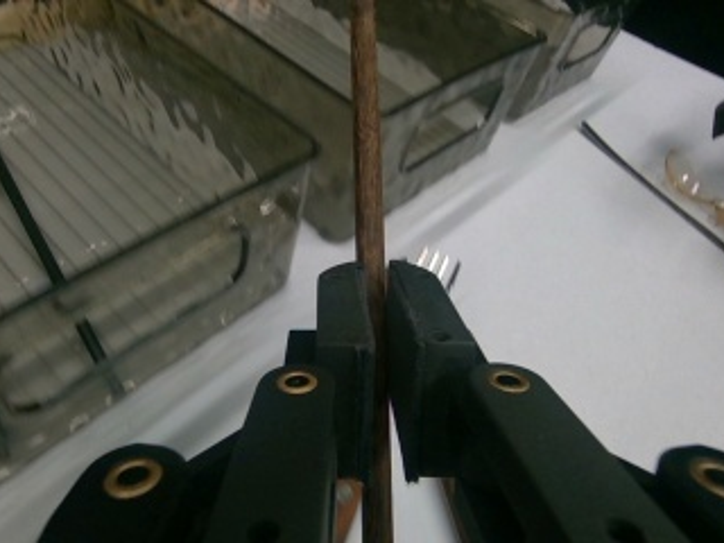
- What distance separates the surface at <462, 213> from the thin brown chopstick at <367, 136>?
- 181 millimeters.
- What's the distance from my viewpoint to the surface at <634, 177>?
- 353 millimeters.
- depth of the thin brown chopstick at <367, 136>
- 114 millimeters.
